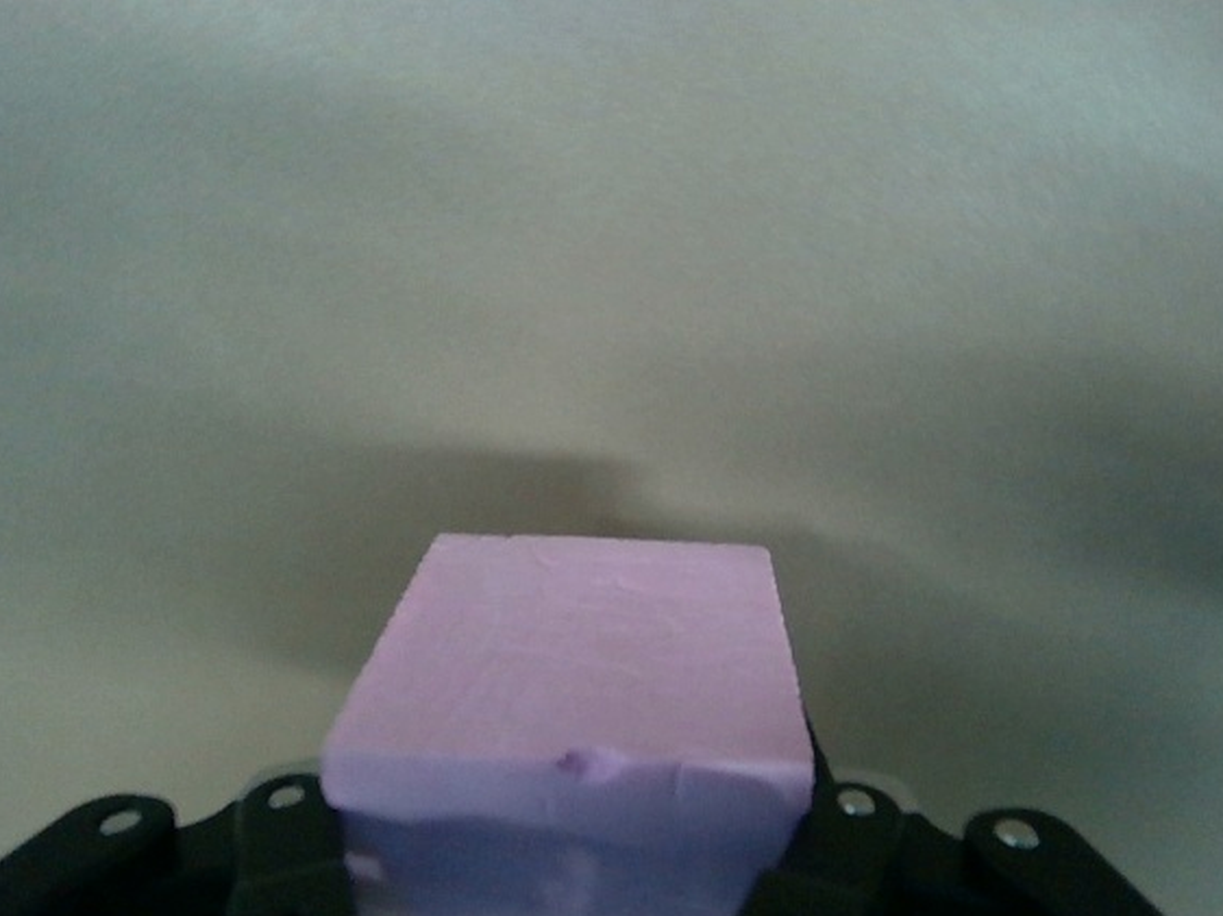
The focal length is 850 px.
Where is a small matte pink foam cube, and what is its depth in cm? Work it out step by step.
Location: (588, 688)
Opposite edges: (371, 657), (804, 717)
Span in pixels = sqrt((804 - 371)**2 + (717 - 657)**2) = 437 px
Real span ~ 6.2 cm
Depth = focal length * real span / span in pixels = 850 * 6.2 / 437 = 12.1 cm
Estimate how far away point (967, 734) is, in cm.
23.5
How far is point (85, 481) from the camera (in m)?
0.21
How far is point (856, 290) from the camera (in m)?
0.20
